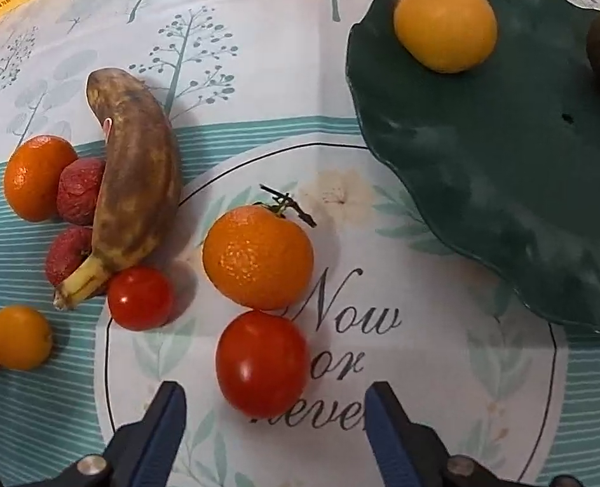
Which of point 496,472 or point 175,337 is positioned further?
point 175,337

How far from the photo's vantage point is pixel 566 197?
0.490 ft

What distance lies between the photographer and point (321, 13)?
0.228 m

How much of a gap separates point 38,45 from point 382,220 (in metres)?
0.372

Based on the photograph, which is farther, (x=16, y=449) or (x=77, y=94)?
(x=77, y=94)

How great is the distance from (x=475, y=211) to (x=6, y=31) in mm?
550

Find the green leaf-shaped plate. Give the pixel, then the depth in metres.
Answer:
(559, 206), 0.149 metres

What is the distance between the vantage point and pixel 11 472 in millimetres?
134

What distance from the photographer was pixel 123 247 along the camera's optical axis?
0.460 ft

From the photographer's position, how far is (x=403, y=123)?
0.161m

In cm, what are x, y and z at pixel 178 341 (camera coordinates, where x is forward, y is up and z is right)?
(15.3, -4.1, -5.1)

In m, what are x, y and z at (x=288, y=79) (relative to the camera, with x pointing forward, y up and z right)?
(0.204, 0.093, -0.005)

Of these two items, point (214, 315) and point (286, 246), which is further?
point (214, 315)

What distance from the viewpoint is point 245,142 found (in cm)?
19.0

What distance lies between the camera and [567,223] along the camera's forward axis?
0.145 metres

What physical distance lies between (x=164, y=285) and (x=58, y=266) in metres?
0.050

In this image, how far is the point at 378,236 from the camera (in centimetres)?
16.1

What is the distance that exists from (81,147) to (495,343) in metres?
0.247
